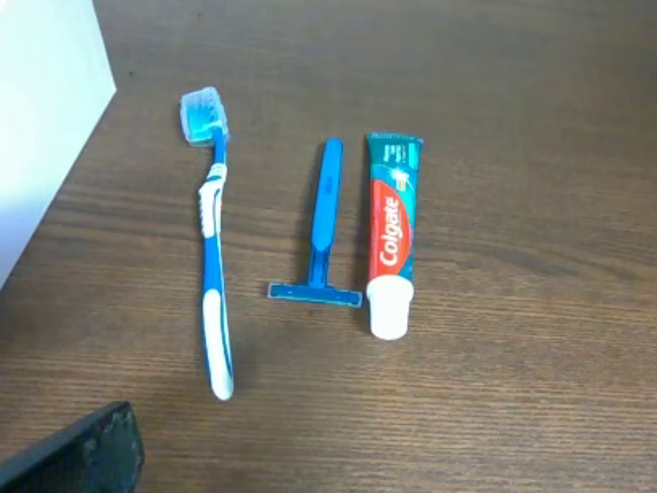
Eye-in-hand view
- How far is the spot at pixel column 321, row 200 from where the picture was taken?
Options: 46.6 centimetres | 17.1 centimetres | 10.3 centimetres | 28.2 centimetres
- 28.2 centimetres
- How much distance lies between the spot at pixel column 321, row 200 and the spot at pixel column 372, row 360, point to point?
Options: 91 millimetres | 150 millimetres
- 91 millimetres
